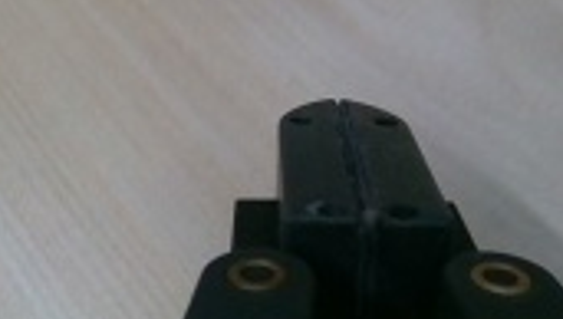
(1) What's farther from the viewpoint: the spot at pixel column 367, row 300 or the spot at pixel column 18, row 317?
Solution: The spot at pixel column 18, row 317
(2) Say the depth of the spot at pixel column 386, row 31. (in cm)
Solution: 14.7 cm
(3) What's the distance to the spot at pixel column 409, row 54 from the camera position? (in cm)
Solution: 14.5 cm
(4) Please tell me the depth of the spot at pixel column 515, row 189 as seen from the camera. (in cm)
Solution: 13.4 cm
